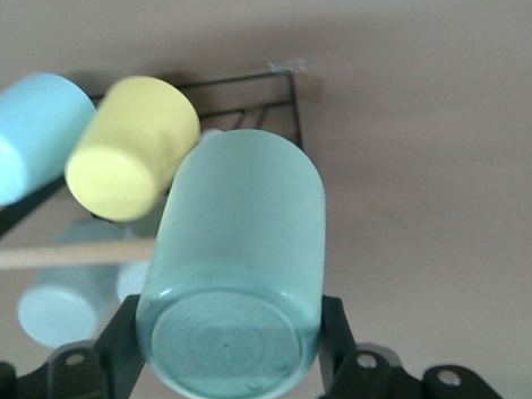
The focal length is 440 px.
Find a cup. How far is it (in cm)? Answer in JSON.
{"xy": [15, 142], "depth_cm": 26.7}
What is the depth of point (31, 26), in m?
0.39
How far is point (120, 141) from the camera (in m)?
0.26
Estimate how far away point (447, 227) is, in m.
0.43
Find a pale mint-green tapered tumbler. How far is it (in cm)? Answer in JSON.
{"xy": [229, 312], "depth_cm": 12.0}
